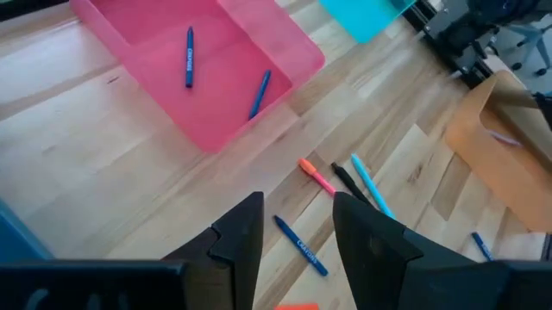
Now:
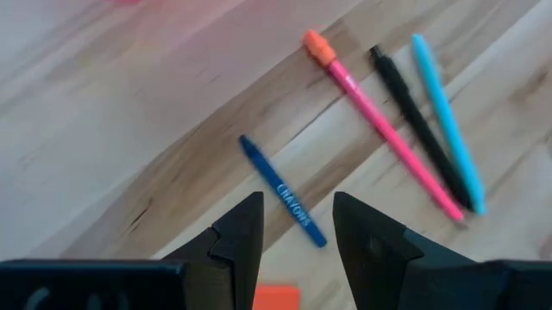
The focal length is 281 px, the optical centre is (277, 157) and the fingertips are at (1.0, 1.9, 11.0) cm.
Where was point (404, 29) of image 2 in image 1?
[346, 152]
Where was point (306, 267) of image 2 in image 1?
[317, 290]
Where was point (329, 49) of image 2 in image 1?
[311, 166]
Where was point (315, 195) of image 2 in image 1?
[317, 245]
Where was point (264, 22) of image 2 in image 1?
[277, 156]
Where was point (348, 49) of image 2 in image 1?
[320, 165]
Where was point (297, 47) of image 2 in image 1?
[295, 167]
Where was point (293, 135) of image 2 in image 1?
[300, 213]
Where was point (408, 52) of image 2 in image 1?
[349, 163]
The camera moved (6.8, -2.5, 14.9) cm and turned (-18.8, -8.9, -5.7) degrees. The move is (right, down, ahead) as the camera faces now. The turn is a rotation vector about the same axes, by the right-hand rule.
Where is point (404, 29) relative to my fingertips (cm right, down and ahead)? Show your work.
Same point in image 1: (346, 152)
Lens distortion: small
With the camera's turn undone = (346, 152) rotated by (18.8, 8.9, 5.7) degrees = (406, 63)
Disparity in y = 63 - 29 = 34 px
Pixels from centre = 63 - 157 = -94 px
Depth = (focal length * move down - pixels from centre * move ahead) / disparity = (281 * (-2.5) - (-94) * 14.9) / 34 = (-702.5 - (-1400.6)) / 34 = 698.1 / 34 = 20.5 cm
Right of the camera ≈ 9.4 cm
Down from the camera ≈ -9.5 cm
Offset = (right, down, depth) - fingertips = (9.4, -9.5, 20.5) - (1.0, 1.9, 11.0) = (8.4, -11.4, 9.5) cm
Would the fingertips close on that exact spot? no
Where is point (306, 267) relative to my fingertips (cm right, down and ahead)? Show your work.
Same point in image 1: (317, 290)
Lens distortion: small
With the camera's turn undone = (317, 290) rotated by (18.8, 8.9, 5.7) degrees = (349, 196)
Disparity in y = 196 - 267 = -71 px
Pixels from centre = 196 - 157 = 39 px
Depth = (focal length * move down - pixels from centre * move ahead) / disparity = (281 * (-2.5) - 39 * 14.9) / (-71) = (-702.5 - 581.1) / (-71) = -1283.6 / (-71) = 18.1 cm
Right of the camera = (x - centre x) * depth / focal length = (306 - 277) * 18.1 / 281 = 1.9 cm
Down from the camera = (y - centre y) * depth / focal length = (267 - 157) * 18.1 / 281 = 7.1 cm
Offset = (right, down, depth) - fingertips = (1.9, 7.1, 18.1) - (1.0, 1.9, 11.0) = (0.9, 5.2, 7.1) cm
Would the fingertips close on that exact spot? no
